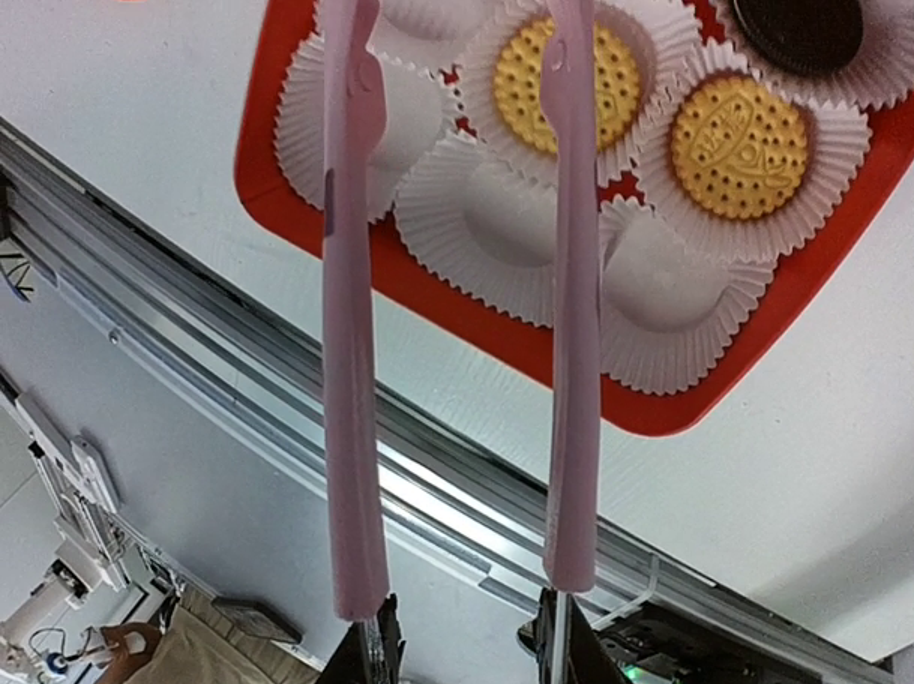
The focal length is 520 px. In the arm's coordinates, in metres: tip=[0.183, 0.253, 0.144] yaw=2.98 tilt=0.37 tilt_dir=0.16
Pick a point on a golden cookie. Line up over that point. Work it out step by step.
Golden cookie: at (739, 149)
Where the gripper would land: (585, 300)
Gap right in the image ≈ 0.049 m
Gap up in the image ≈ 0.073 m
Image right, in the arm's axes = (cos(yaw), sin(yaw)) = (cos(2.98), sin(2.98)) = (-0.987, 0.161)
Image up, in the arm's axes = (-sin(yaw), cos(yaw)) = (-0.161, -0.987)
Move = gap right × image right + gap up × image up = 0.049 × (-0.987, 0.161) + 0.073 × (-0.161, -0.987) = (-0.060, -0.064) m
New position = tip + move = (0.183, 0.253) + (-0.060, -0.064) = (0.123, 0.189) m
Distance to move = √((-0.060)² + (-0.064)²) = 0.088 m
Already lined up (within 0.02 m)? 0.088 ≥ 0.02, so no
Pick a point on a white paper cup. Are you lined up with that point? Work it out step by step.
White paper cup: at (838, 134)
Where the gripper would land: (585, 300)
Gap right in the image ≈ 0.078 m
Gap up in the image ≈ 0.086 m
Image right, in the arm's axes = (cos(yaw), sin(yaw)) = (cos(2.98), sin(2.98)) = (-0.987, 0.161)
Image up, in the arm's axes = (-sin(yaw), cos(yaw)) = (-0.161, -0.987)
Move = gap right × image right + gap up × image up = 0.078 × (-0.987, 0.161) + 0.086 × (-0.161, -0.987) = (-0.091, -0.072) m
New position = tip + move = (0.183, 0.253) + (-0.091, -0.072) = (0.092, 0.181) m
Distance to move = √((-0.091)² + (-0.072)²) = 0.116 m
Lined up (within 0.02 m)? 0.116 ≥ 0.02, so no
